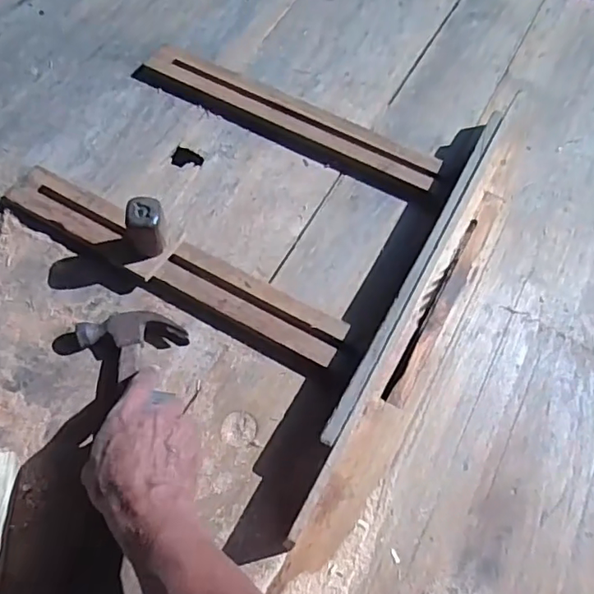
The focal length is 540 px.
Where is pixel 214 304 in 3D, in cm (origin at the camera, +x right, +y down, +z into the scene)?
(-8.8, 0.8, 58.1)

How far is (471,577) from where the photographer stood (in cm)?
48.1

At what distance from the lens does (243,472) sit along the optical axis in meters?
0.51

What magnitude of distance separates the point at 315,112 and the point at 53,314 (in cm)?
42.6

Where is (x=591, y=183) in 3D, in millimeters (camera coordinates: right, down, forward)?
(398, -153, 731)

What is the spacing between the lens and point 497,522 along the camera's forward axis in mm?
507

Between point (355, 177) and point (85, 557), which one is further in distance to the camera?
point (355, 177)

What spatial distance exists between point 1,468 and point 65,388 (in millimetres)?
96

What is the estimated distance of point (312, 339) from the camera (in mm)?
569

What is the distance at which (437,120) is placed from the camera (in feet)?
2.54

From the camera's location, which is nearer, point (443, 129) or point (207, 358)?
point (207, 358)

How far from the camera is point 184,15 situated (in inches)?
33.62

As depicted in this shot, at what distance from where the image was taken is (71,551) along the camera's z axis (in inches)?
18.62

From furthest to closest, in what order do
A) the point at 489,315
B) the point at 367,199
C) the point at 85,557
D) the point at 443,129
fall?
the point at 443,129
the point at 367,199
the point at 489,315
the point at 85,557

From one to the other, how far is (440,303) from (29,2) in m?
0.80

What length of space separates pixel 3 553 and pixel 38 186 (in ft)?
1.32

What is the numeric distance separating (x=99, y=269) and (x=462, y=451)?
0.43 m

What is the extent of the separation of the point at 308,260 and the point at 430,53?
44.1 centimetres

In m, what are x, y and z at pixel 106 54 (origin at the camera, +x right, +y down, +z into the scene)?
(-0.281, -0.357, 0.800)

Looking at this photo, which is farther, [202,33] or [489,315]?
[202,33]

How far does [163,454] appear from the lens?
427 mm

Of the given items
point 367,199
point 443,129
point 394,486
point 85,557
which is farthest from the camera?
point 443,129

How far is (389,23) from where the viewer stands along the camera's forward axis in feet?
2.88
